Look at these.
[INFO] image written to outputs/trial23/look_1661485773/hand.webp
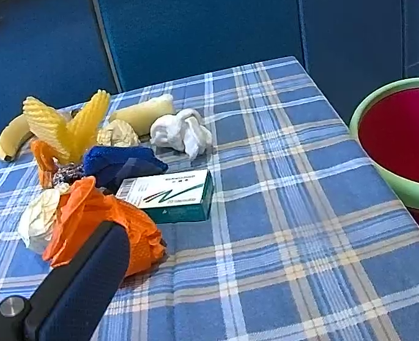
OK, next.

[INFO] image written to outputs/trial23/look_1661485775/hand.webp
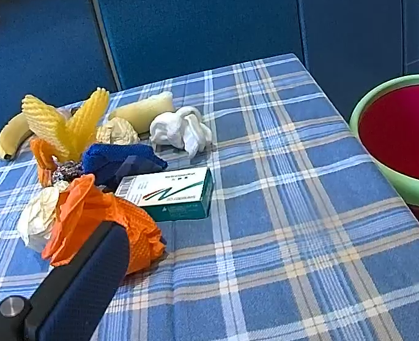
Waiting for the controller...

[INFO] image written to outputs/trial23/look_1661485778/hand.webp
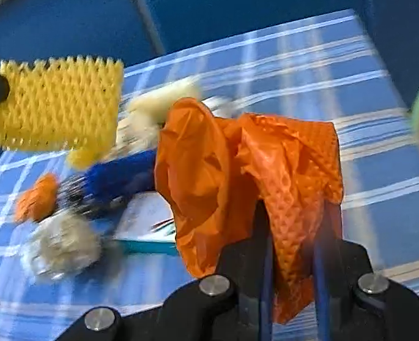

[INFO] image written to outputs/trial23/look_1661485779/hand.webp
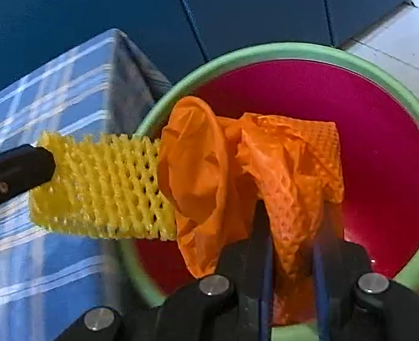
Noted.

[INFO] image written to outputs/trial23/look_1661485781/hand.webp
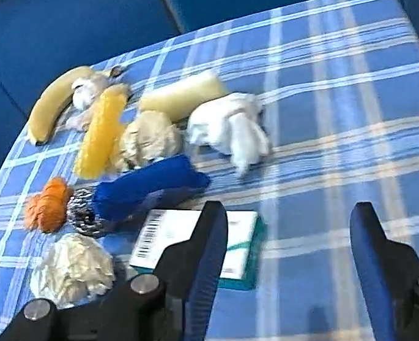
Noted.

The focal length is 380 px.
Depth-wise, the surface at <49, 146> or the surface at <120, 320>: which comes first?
The surface at <120, 320>
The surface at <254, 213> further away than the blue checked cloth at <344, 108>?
No
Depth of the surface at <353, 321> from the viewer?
About 19.3 cm
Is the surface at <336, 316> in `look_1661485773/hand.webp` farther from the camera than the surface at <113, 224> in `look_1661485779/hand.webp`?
Yes
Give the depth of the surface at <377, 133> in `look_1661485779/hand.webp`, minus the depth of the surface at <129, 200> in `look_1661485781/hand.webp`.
4.0 cm
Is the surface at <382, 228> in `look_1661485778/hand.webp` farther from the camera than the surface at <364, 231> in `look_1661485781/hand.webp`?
Yes
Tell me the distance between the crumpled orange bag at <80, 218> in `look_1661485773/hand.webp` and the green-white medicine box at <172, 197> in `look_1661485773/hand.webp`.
About 8.6 cm
